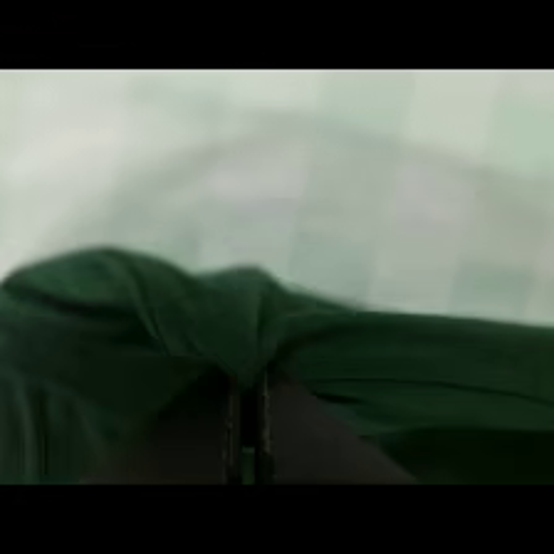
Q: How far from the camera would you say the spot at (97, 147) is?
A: Roughly 23.8 cm.
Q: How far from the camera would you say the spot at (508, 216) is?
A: Roughly 27.0 cm.
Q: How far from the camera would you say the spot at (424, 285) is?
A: Roughly 26.9 cm.
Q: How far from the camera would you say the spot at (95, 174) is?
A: Roughly 23.9 cm.
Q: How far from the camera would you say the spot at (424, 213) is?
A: Roughly 26.4 cm.
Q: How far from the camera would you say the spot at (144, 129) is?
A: Roughly 24.0 cm.
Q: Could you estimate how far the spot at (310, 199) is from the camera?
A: Around 25.7 cm.
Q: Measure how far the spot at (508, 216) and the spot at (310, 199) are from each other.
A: It comes to 9.2 cm.
